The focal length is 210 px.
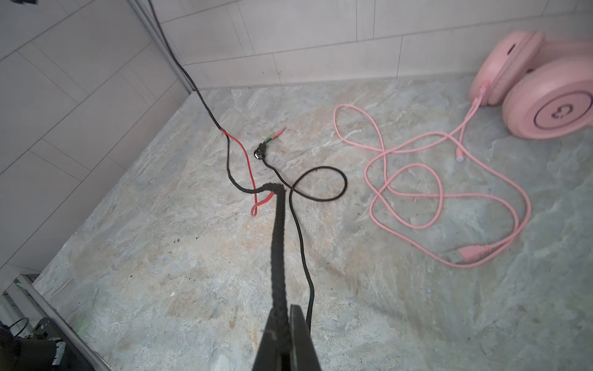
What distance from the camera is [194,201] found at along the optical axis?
483mm

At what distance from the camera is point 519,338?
22.5cm

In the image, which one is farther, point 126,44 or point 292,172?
point 126,44

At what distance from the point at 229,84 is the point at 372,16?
0.50 m

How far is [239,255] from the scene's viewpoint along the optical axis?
14.85 inches

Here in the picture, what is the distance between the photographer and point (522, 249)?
0.861ft

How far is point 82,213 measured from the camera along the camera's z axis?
0.62 metres

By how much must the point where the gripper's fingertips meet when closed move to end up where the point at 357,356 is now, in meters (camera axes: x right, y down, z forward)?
(0.090, 0.130, 0.163)

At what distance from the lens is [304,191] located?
1.328ft

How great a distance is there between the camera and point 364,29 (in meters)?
0.47

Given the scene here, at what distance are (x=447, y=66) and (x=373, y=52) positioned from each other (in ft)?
0.53

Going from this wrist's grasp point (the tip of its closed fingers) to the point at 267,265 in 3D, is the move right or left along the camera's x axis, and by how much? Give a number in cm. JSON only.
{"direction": "left", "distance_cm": 3.0}

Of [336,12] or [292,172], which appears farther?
[336,12]

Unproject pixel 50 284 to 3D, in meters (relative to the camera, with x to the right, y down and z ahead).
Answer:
(-0.555, 0.184, 0.489)

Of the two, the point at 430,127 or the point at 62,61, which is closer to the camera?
the point at 430,127

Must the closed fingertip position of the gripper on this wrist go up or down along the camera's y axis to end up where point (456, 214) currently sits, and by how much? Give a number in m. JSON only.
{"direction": "up", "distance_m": 0.031}

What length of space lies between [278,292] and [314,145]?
0.40 m

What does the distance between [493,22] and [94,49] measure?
944 mm

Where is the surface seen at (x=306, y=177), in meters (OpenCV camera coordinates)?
(0.042, -0.040, 0.421)

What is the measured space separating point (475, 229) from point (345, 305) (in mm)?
206

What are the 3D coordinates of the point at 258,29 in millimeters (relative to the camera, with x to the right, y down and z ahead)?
(-75, -431, 564)

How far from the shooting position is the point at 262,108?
597 millimetres

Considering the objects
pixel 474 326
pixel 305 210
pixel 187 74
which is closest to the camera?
pixel 474 326

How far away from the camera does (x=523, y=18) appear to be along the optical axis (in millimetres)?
371

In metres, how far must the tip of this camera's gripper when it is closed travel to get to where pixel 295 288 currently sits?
0.24

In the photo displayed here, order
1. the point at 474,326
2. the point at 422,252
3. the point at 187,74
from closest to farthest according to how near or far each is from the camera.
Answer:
1. the point at 474,326
2. the point at 422,252
3. the point at 187,74

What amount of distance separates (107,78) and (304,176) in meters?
0.67
